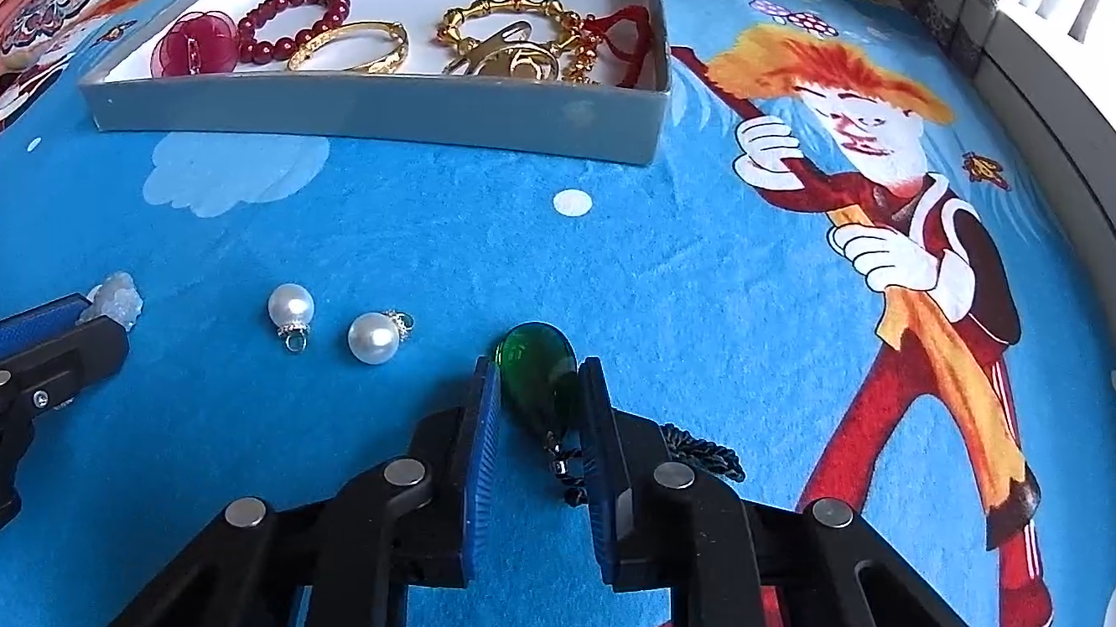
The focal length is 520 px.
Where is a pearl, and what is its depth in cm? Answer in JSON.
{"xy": [376, 337], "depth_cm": 12.8}
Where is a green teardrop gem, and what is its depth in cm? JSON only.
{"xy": [539, 370], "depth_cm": 12.6}
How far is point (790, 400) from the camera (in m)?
0.128
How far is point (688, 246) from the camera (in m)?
0.162
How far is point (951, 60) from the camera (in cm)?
28.9
